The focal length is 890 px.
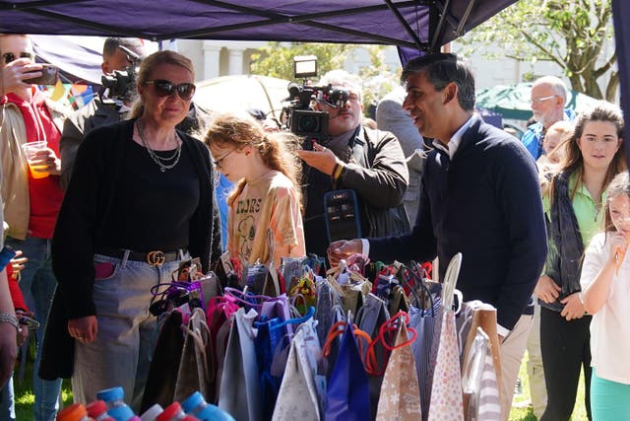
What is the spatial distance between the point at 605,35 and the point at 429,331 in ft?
59.0

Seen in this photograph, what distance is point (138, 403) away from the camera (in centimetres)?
288

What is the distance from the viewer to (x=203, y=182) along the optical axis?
3822 millimetres

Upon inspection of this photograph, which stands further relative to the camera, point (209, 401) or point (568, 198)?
point (568, 198)

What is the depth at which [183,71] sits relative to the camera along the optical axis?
3.82 metres

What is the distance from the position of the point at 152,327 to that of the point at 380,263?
41.4 inches

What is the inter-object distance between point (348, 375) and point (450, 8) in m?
2.53

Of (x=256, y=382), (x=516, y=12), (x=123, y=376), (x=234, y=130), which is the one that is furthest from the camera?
(x=516, y=12)

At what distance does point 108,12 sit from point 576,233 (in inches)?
111

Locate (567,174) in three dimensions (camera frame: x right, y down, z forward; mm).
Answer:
(1391, -201, 4926)

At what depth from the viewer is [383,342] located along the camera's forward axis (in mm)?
2400

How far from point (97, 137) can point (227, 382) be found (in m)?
1.48

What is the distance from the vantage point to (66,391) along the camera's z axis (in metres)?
5.96

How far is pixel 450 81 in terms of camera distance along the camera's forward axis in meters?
3.55

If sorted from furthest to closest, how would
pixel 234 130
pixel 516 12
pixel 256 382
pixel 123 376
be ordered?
pixel 516 12 > pixel 234 130 > pixel 123 376 > pixel 256 382

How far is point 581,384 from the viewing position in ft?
20.4

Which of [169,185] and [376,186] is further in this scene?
[376,186]

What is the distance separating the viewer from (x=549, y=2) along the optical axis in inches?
730

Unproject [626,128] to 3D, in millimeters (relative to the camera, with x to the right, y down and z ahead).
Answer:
(589, -155, 1691)

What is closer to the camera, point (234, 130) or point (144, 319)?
point (144, 319)

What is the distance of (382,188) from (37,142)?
182cm

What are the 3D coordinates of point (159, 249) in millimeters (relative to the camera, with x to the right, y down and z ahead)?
(-629, 160, 3629)

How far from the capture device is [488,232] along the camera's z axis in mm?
3383
